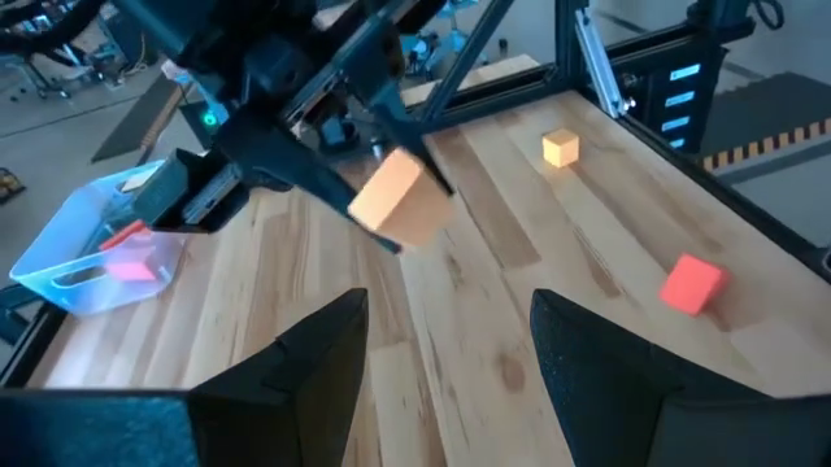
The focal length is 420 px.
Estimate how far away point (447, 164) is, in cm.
56.1
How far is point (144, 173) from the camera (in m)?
0.593
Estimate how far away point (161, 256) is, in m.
0.501
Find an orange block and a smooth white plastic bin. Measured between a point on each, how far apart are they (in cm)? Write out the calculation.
Orange block: at (561, 142), depth ≈ 48.9 cm
Smooth white plastic bin: at (61, 267), depth ≈ 44.6 cm
Gap in the image plane ≈ 56.7 cm
Depth gap = 48.9 − 44.6 = 4.3 cm
Total distance = √(gap in the image plane² + depth gap²) = √(56.7² + 4.3²) = 56.9 cm
